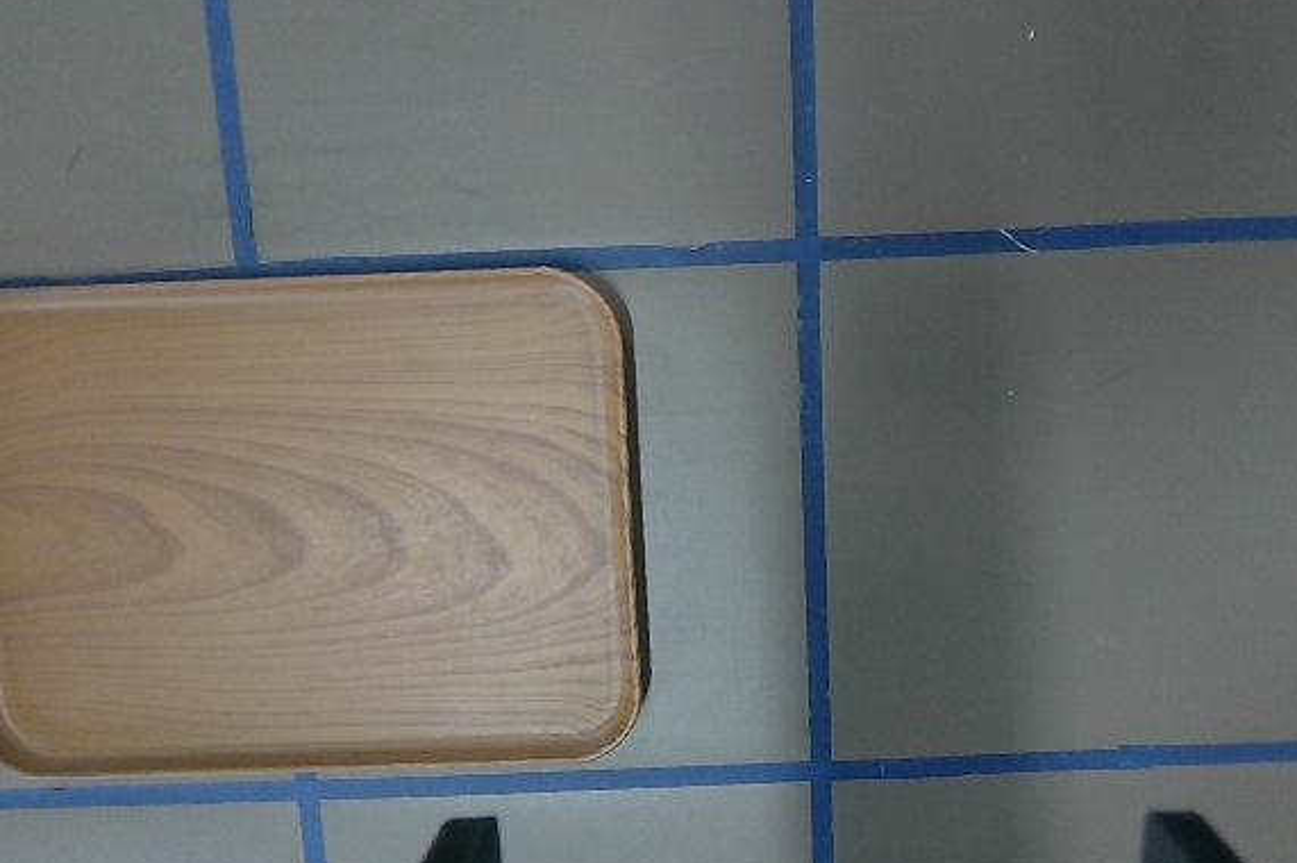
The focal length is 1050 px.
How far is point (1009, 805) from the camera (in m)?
0.50
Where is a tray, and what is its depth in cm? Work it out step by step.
Position in the image: (321, 516)
Opposite edges: (308, 277), (323, 767)
Apparent size = √((323 − 308)² + (767 − 277)²) = 490 px
Real size ≈ 22.7 cm
Depth = focal length × real size ÷ apparent size = 1050 × 22.7 ÷ 490 = 48.6 cm
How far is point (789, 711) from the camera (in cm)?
49.1
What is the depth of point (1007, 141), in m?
0.45
